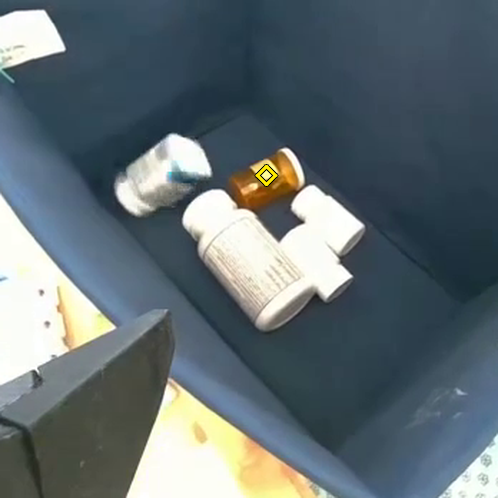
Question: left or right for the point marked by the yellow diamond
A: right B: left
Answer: B

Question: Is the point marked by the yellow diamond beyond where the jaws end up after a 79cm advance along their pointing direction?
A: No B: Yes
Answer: A

